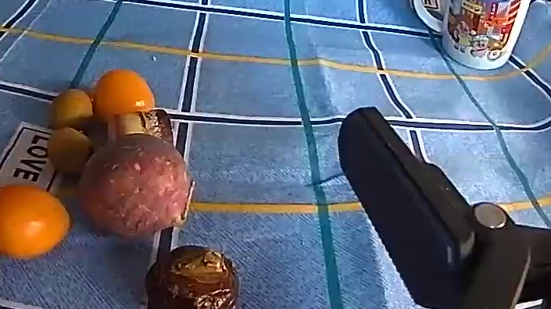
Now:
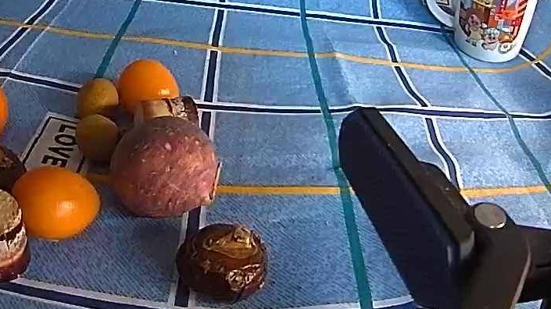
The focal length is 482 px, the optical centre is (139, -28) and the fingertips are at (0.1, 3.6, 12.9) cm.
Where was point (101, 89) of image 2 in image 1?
[76, 100]
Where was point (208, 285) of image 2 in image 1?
out of view
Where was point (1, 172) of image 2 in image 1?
out of view
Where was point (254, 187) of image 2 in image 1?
[229, 204]
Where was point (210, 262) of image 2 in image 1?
[179, 287]
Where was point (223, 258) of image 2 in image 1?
[192, 283]
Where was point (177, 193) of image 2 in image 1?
[147, 214]
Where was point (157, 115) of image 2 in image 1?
[129, 132]
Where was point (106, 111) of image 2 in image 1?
[79, 124]
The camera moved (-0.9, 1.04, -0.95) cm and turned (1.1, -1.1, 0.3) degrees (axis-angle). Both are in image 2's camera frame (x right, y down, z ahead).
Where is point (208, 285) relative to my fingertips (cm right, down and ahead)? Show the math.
Match in image 1: out of view, so can't triangulate
Depth by eye ≈ 16.0 cm
Right of the camera ≈ 2.7 cm
Down from the camera ≈ 12.5 cm
Offset = (right, down, depth) - fingertips = (2.7, 12.5, 16.0) - (0.1, 3.6, 12.9) = (2.6, 8.9, 3.1) cm
Would closing now pinch that exact spot? no
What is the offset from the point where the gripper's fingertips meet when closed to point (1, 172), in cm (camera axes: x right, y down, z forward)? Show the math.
Match in image 1: out of view, so can't triangulate
Depth by eye ≈ 21.0 cm
Right of the camera ≈ -6.6 cm
Down from the camera ≈ 9.6 cm
Offset = (right, down, depth) - fingertips = (-6.6, 9.6, 21.0) - (0.1, 3.6, 12.9) = (-6.7, 6.0, 8.1) cm
Would closing now pinch that exact spot? no
